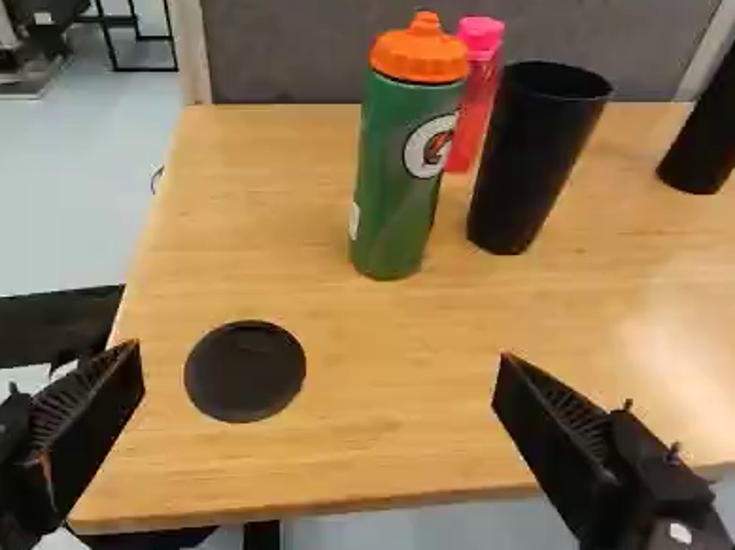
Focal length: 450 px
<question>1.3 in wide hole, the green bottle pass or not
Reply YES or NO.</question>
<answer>NO</answer>
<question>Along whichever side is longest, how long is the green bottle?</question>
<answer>roughly 8.5 in</answer>
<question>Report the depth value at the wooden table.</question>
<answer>roughly 12.0 in</answer>
